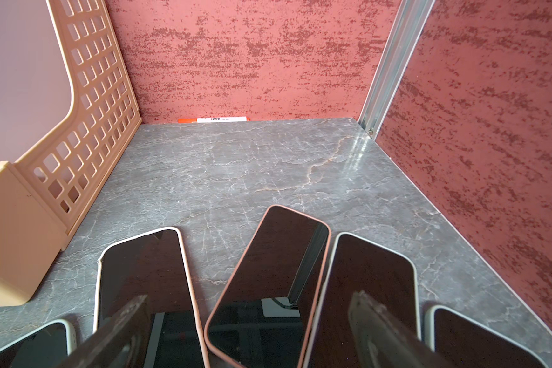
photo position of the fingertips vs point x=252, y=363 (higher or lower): Higher.
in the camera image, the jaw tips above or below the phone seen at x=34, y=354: Above.
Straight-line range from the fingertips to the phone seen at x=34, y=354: 17.5 cm.
